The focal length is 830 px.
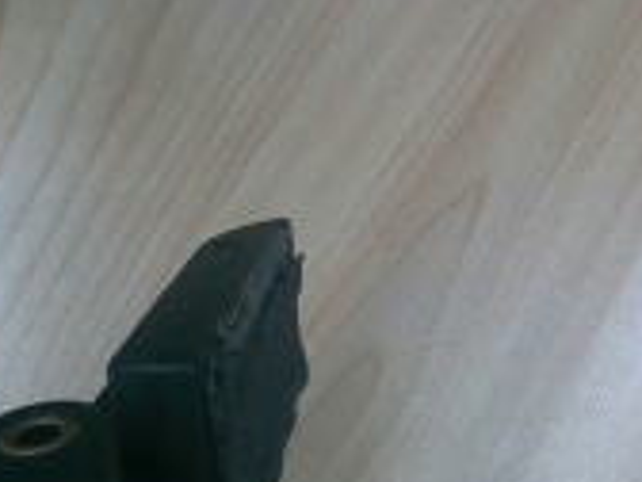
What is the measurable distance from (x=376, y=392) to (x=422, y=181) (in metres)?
0.052

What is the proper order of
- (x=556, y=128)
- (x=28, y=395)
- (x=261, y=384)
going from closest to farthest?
(x=261, y=384), (x=28, y=395), (x=556, y=128)

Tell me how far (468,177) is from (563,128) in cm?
2.9

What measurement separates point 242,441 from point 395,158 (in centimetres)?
12.7

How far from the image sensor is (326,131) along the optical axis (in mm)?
203

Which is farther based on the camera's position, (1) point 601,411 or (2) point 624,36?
(2) point 624,36

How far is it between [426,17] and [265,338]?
141 millimetres

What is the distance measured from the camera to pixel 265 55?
209mm

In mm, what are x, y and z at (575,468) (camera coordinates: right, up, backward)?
(58, -52, -183)

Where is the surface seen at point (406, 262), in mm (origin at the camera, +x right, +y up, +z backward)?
(21, -5, -195)

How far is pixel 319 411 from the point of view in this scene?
0.605 ft

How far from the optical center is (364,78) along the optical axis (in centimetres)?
20.8

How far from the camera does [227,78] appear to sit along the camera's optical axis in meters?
0.207

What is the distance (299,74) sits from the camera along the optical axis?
207 mm

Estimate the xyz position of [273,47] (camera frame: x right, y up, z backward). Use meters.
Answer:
(-0.011, 0.047, -0.209)

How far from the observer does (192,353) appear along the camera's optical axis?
0.078 metres

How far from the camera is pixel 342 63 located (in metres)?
0.209

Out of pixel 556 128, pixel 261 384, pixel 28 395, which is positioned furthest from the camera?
pixel 556 128

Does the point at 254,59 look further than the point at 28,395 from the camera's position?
Yes

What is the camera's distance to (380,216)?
0.198 meters

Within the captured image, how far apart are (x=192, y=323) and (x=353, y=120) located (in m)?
0.127

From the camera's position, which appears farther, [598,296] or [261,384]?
[598,296]

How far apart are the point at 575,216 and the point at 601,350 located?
0.034 m
